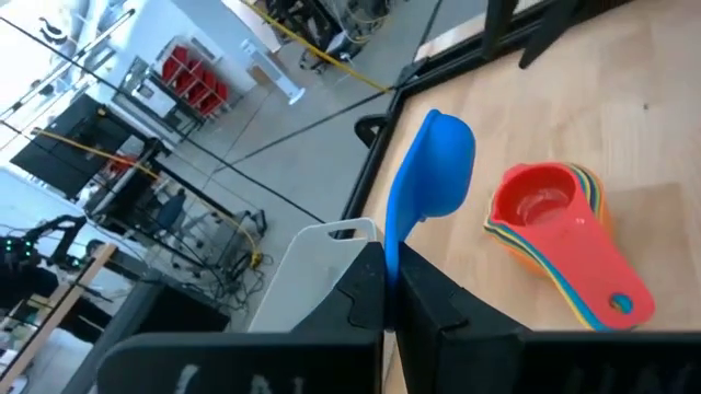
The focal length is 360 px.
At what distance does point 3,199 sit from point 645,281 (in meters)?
4.137

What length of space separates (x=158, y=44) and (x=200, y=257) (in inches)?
125.75

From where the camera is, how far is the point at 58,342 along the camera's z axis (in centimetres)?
368.0

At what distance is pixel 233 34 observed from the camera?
14.712 ft

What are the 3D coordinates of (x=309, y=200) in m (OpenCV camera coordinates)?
(-0.317, 0.002, 2.569)

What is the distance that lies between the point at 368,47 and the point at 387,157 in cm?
365.4

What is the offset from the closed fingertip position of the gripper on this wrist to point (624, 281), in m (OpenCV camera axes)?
(0.142, 0.026, 0.087)

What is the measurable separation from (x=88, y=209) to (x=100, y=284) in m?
0.519

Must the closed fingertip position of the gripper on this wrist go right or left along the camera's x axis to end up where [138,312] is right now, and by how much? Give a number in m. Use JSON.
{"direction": "left", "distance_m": 1.201}

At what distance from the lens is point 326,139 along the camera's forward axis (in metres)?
3.071

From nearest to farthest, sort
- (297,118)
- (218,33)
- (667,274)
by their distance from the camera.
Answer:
(667,274)
(297,118)
(218,33)

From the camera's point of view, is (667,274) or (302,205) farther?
(302,205)

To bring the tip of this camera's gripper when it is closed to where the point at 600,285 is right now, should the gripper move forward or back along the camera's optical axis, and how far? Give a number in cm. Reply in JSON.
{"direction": "forward", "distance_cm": 9.2}

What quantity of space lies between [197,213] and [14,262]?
5.164 feet

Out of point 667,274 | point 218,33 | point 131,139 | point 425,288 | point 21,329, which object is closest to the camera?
point 425,288

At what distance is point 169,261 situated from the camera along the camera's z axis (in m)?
3.056

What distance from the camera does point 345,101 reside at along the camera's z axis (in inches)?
132.32

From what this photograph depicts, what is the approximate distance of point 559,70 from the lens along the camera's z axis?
42.6 centimetres

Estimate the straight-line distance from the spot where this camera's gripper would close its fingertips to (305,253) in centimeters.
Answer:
33.2

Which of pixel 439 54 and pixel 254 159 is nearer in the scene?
pixel 439 54

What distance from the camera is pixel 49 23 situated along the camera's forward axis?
4.107 meters

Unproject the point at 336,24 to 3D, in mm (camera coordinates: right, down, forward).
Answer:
(-193, -2055, 4123)

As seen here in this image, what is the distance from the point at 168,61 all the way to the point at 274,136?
6.345ft

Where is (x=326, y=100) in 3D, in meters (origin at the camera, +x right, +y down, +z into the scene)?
(-0.277, -1.051, 3.713)

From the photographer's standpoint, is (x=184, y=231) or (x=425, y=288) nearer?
(x=425, y=288)

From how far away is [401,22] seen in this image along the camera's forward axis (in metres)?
3.634

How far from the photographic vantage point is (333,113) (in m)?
3.357
